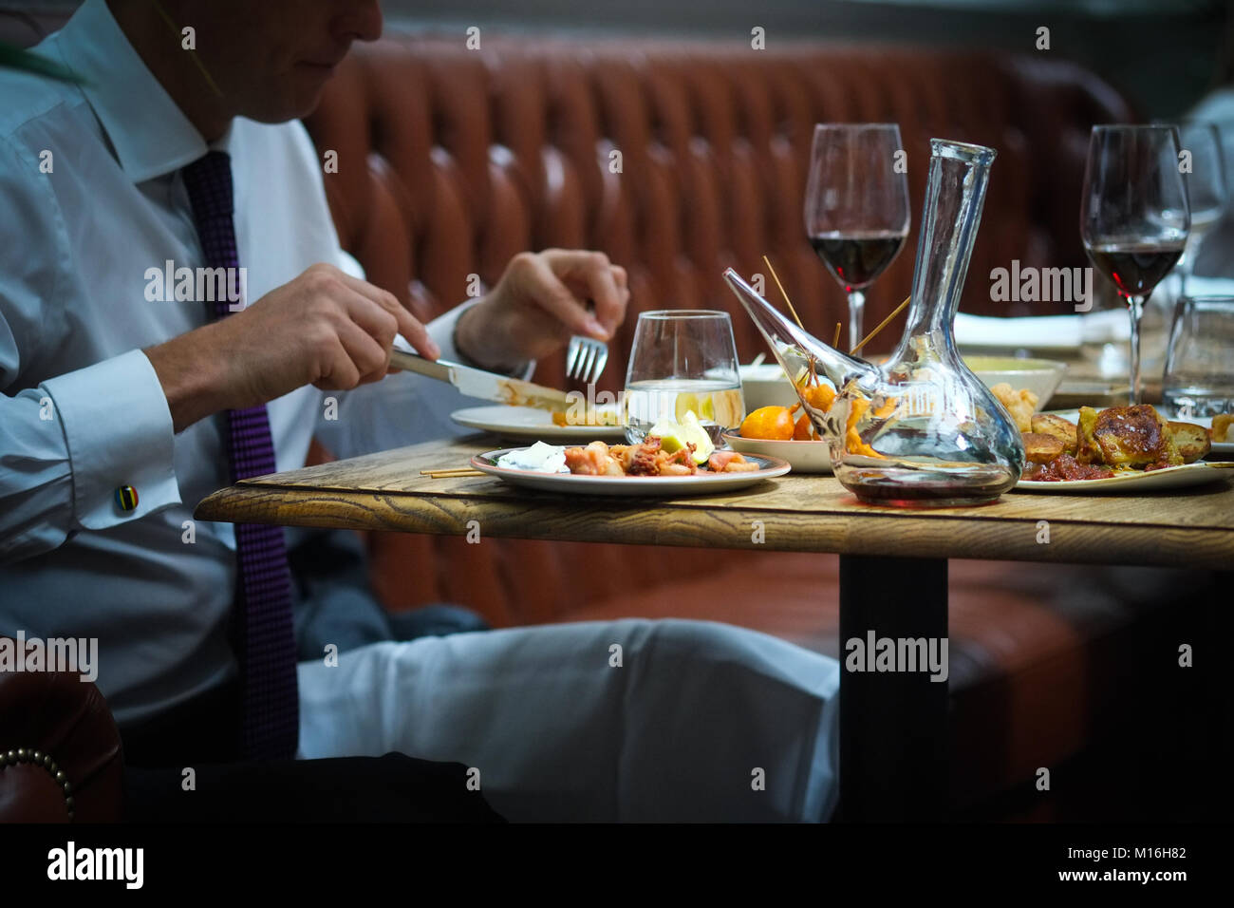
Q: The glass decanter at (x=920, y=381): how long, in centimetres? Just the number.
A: 23.3
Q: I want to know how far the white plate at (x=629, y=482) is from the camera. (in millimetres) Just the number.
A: 1312
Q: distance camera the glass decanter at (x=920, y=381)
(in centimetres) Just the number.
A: 132.3
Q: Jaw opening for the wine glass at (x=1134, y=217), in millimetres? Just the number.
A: 83
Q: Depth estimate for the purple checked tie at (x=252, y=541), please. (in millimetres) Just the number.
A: 1755
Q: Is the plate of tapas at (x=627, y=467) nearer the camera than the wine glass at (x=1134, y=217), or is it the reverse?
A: plate of tapas
